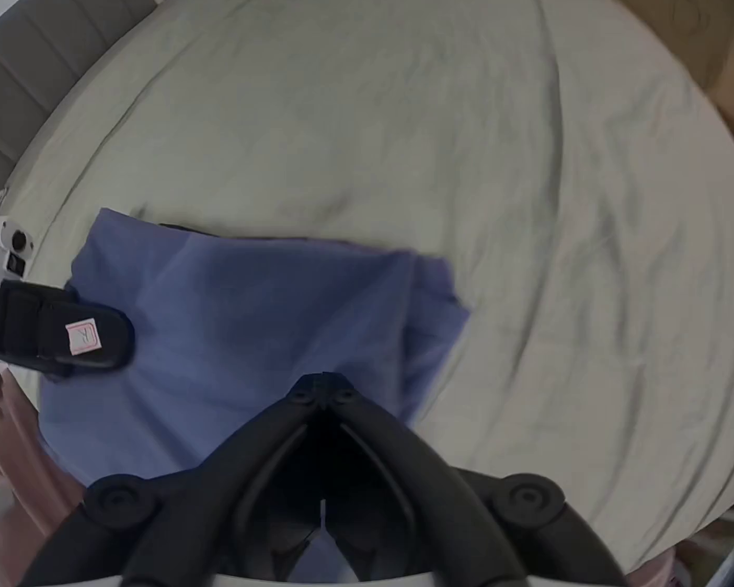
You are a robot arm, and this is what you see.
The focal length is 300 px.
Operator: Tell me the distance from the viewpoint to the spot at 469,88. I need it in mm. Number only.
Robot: 196
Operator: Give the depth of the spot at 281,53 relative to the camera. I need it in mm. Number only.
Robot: 231
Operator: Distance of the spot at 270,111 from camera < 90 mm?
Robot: no
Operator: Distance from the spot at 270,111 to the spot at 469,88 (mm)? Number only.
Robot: 168
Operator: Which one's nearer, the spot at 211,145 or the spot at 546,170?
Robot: spot at 546,170
